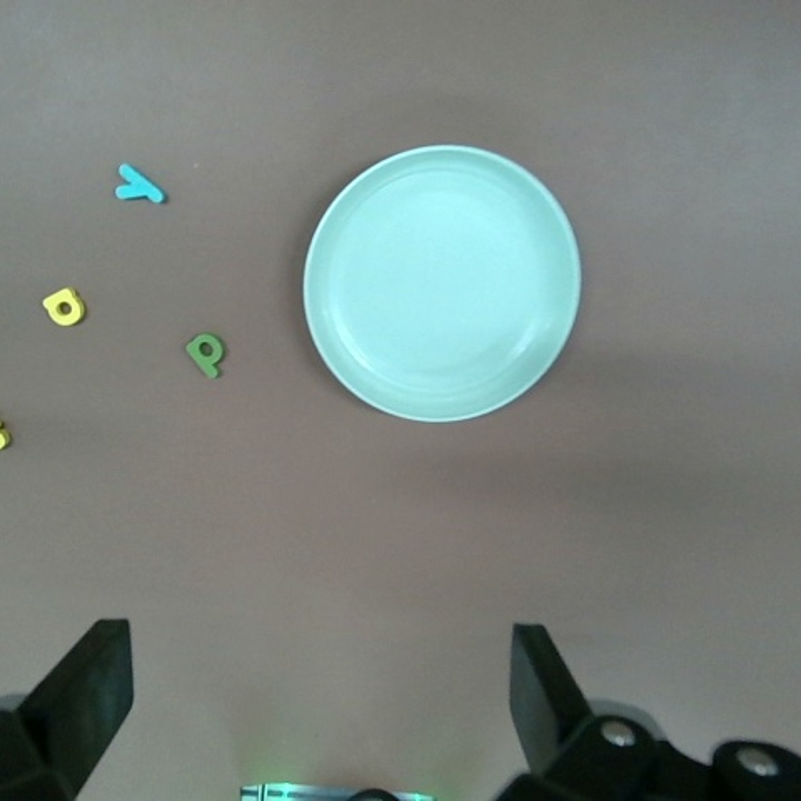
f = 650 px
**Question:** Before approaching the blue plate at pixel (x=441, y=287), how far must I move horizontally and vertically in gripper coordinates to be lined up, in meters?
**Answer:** 0.068 right, 0.108 up

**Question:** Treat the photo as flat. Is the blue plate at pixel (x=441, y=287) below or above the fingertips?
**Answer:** above

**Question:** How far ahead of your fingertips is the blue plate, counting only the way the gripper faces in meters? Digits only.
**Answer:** 0.334

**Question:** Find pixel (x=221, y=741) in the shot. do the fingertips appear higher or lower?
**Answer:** higher

